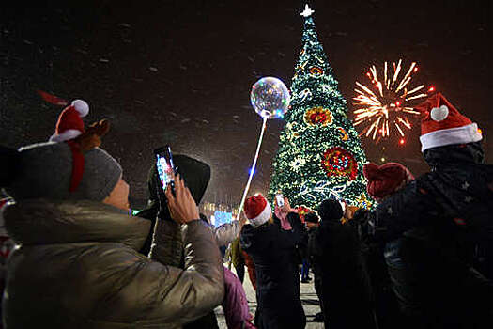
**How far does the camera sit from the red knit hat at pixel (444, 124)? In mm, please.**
1277 millimetres

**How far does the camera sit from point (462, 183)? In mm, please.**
1120 millimetres

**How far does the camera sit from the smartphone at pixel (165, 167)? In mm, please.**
1067 millimetres

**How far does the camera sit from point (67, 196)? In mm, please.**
813 millimetres

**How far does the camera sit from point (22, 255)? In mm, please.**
774 millimetres

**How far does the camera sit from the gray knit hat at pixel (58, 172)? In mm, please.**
803 millimetres

